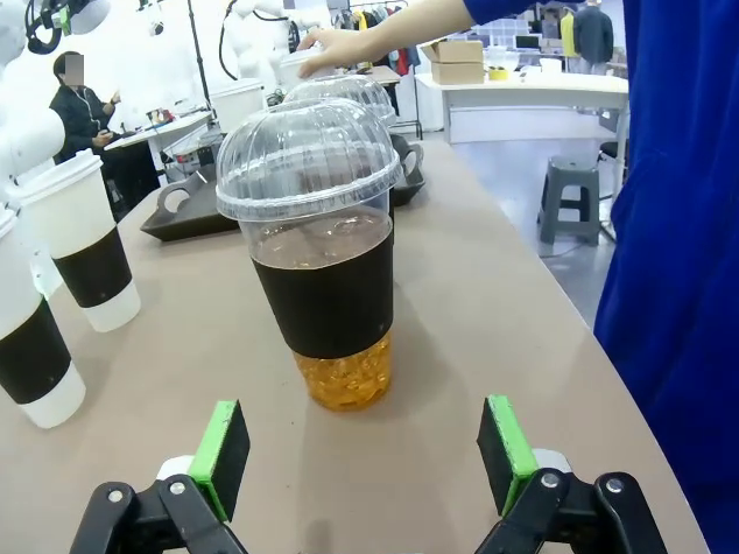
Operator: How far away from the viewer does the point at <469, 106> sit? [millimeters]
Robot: The point at <469, 106> sits about 1634 millimeters away.
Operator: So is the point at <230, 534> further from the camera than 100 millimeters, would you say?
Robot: no
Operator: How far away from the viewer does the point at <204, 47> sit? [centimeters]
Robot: Roughly 218.0 centimeters.
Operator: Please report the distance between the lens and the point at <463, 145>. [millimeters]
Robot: Approximately 4147 millimeters.
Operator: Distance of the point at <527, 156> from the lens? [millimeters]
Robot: The depth is 3510 millimeters.
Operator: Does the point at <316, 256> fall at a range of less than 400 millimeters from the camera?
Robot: yes
